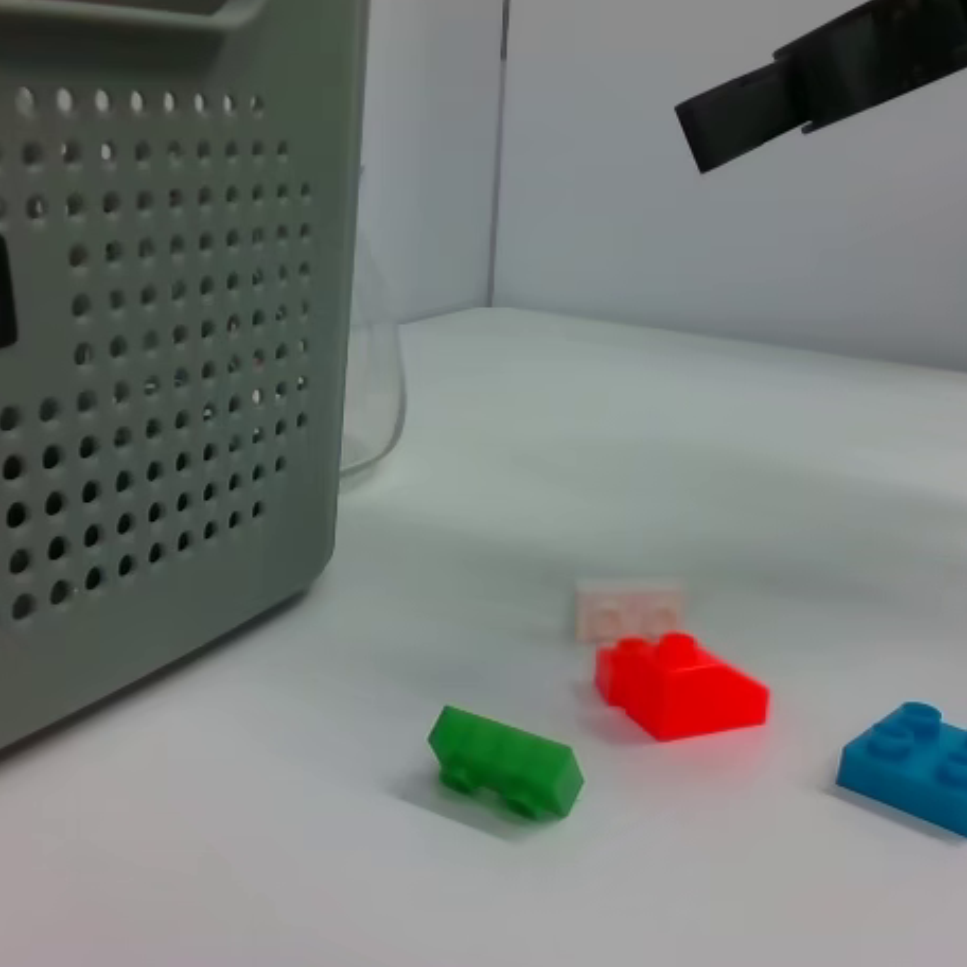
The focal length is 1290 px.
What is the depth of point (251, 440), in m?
0.332
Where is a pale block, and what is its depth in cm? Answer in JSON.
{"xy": [628, 605], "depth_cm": 36.5}
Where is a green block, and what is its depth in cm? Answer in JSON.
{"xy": [503, 764], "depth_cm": 27.4}
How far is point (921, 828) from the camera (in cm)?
28.2
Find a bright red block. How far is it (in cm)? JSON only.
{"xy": [677, 688], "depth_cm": 31.0}
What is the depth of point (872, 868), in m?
0.267
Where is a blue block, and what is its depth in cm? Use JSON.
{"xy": [932, 764], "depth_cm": 29.1}
